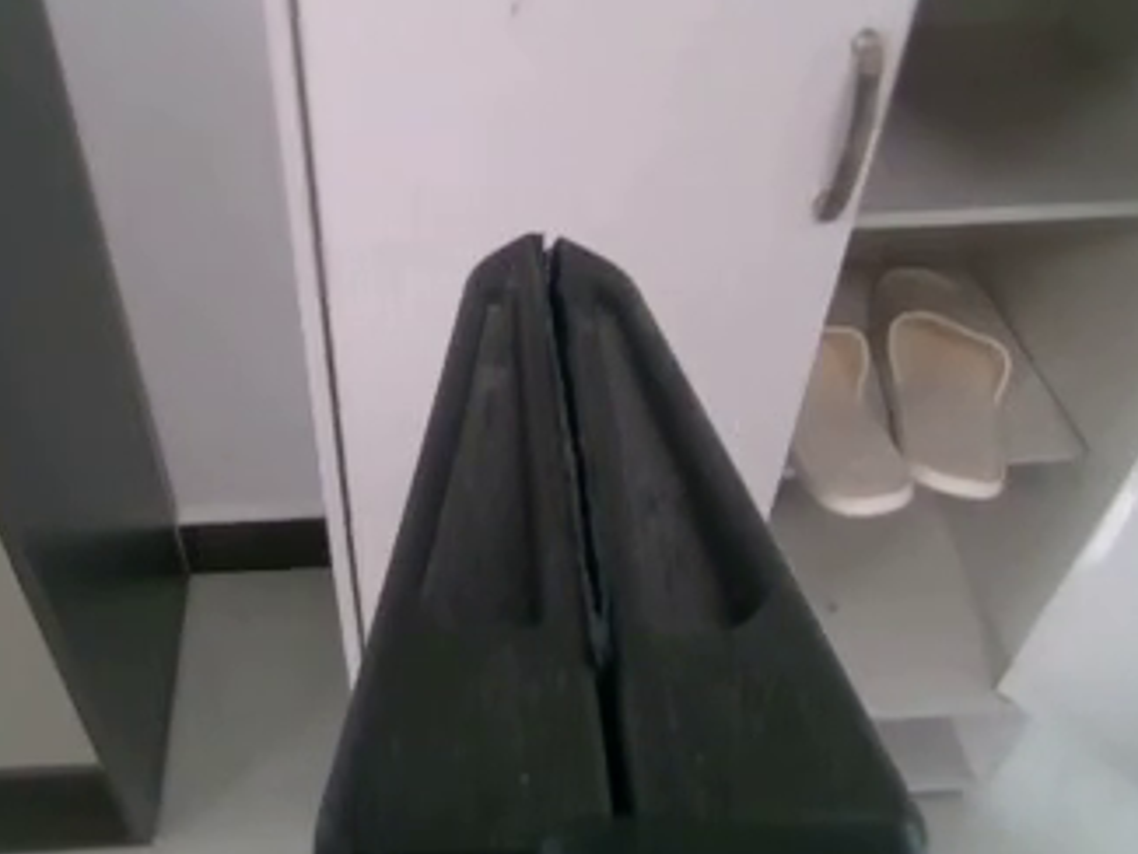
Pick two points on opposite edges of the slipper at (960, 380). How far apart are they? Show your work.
True span ≈ 8.2 cm
Edges: (892, 393), (1009, 371)
Span in the image = √((1009 - 892)² + (393 - 371)²) = 119 px
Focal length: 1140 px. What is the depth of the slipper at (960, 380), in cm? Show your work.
Distance = focal length · true span / span in the image = 1140 · 8.2 / 119 = 78.6 cm
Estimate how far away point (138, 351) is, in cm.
89.2
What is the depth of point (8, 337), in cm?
62.3
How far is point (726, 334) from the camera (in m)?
0.556
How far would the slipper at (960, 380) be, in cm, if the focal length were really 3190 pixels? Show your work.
Distance = focal length · true span / span in the image = 3190 · 8.2 / 119 = 219.8 cm
